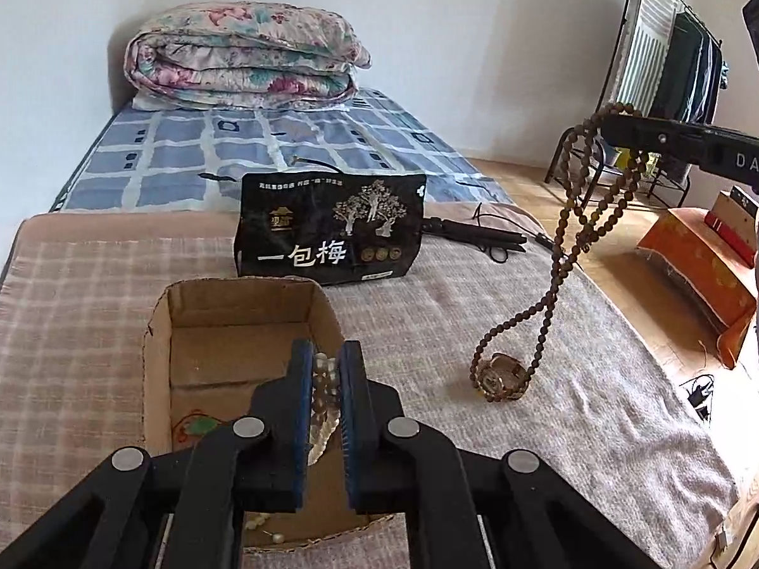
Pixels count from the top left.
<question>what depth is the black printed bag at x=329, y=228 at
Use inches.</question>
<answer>18.5 inches</answer>
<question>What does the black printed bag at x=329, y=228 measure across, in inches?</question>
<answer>5.6 inches</answer>
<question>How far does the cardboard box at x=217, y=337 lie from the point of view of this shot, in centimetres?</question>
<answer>40.2 centimetres</answer>
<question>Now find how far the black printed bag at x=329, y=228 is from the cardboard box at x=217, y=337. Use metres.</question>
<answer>0.184 metres</answer>
